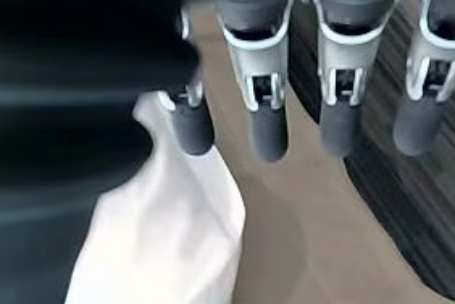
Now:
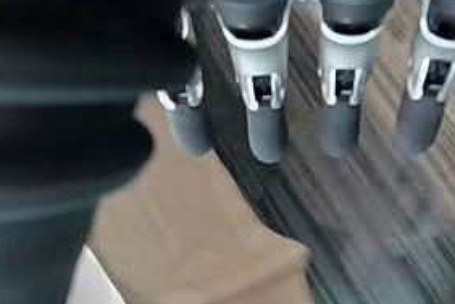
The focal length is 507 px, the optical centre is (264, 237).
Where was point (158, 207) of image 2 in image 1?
[321, 270]
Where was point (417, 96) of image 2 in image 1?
on the gripper
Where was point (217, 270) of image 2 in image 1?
out of view
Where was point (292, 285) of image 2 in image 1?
out of view
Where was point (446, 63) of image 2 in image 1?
on the gripper
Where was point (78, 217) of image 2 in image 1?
on the gripper
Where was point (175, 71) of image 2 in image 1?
on the gripper
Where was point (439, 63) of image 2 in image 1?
on the gripper
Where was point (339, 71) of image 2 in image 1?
on the gripper
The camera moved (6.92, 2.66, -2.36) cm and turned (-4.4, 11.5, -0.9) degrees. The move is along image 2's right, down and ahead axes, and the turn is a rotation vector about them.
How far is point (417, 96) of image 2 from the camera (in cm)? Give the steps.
Same point in image 1: it moves with the camera, so can't triangulate
Estimated depth ≈ 14.4 cm
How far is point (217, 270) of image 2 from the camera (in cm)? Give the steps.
Same point in image 1: out of view, so can't triangulate
Estimated depth ≈ 55.8 cm
